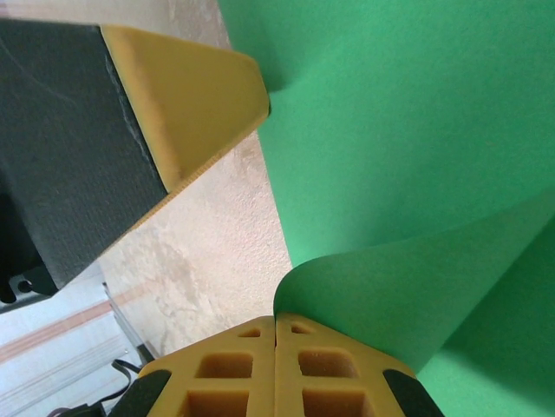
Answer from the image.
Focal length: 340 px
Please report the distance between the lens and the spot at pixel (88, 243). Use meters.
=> 0.08 meters.
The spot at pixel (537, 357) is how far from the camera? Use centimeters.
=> 7 centimeters.
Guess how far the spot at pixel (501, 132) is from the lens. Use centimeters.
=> 6 centimeters.
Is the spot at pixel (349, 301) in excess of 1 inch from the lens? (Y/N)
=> Y.
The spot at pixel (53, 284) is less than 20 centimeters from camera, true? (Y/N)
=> Y.
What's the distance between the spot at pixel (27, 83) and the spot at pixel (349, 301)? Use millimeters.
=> 80 millimeters.
